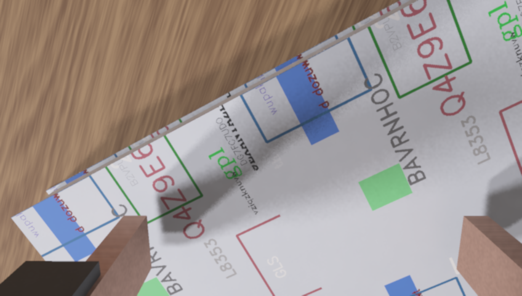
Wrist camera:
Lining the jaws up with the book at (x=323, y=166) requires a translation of 0.6 cm to the right and 2.3 cm up.
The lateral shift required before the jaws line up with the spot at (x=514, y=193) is 6.8 cm to the right.
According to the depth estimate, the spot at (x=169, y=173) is 12.8 cm from the camera.
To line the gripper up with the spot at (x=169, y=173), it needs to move 4.3 cm to the left.
